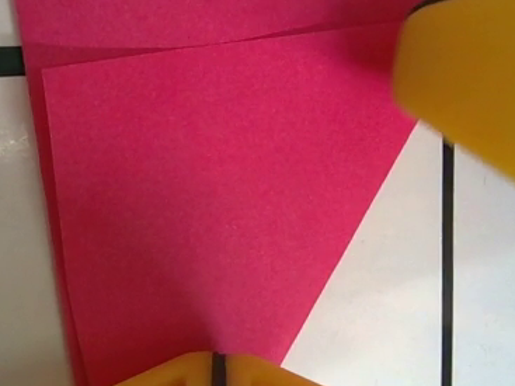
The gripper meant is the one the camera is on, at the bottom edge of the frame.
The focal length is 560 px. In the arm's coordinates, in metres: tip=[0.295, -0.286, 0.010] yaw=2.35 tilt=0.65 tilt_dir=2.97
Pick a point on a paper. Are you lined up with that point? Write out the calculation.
Paper: pixel (213, 177)
Spot straight below the gripper: (210, 375)
Error right in the picture ≈ 0.000 m
Error up in the picture ≈ 0.035 m
Picture right, in the arm's axes = (cos(yaw), sin(yaw)) = (cos(2.35), sin(2.35)) = (-0.703, 0.711)
Picture up, in the arm's axes = (-sin(yaw), cos(yaw)) = (-0.711, -0.703)
Move = error right × picture right + error up × picture up = 0.000 × (-0.703, 0.711) + 0.035 × (-0.711, -0.703) = (-0.025, -0.025) m
New position = tip + move = (0.295, -0.286) + (-0.025, -0.025) = (0.270, -0.311) m
Distance to move = √((-0.025)² + (-0.025)²) = 0.035 m
Lined up (within 0.02 m)? 0.035 ≥ 0.02, so no
